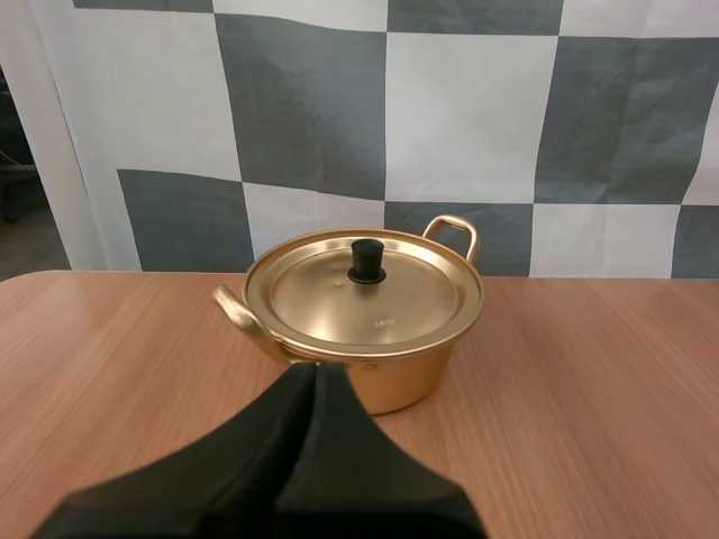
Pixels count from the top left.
Seen from the camera, the spot at (x=288, y=303) lies at a depth of 294 mm.
In camera coordinates, the spot at (x=387, y=335) has a depth of 263 mm.
Relative to the camera, the spot at (x=451, y=432) sits at a depth of 286 mm.
Relative to the camera, the spot at (x=467, y=376) sits at a depth of 334 mm.
